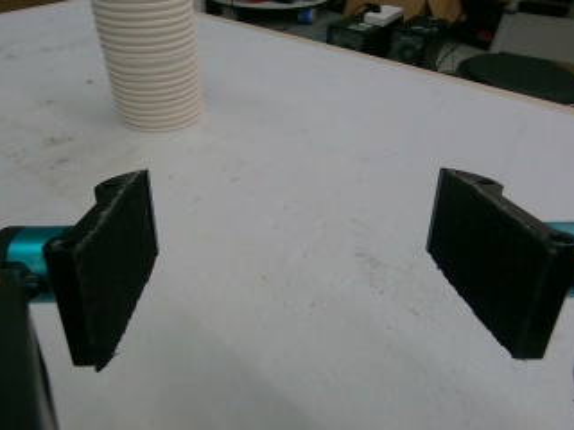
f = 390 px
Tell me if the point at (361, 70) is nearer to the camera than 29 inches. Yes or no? Yes.
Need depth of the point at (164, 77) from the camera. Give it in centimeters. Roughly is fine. In camera coordinates, the point at (164, 77) has a depth of 29 centimeters.
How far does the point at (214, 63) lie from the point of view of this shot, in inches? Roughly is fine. Relative to the camera, the point at (214, 63) sits at a depth of 17 inches.
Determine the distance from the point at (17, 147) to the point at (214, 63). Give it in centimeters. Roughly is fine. distance from the point at (17, 147) to the point at (214, 63) is roughly 22 centimeters
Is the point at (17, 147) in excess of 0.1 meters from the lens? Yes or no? Yes.
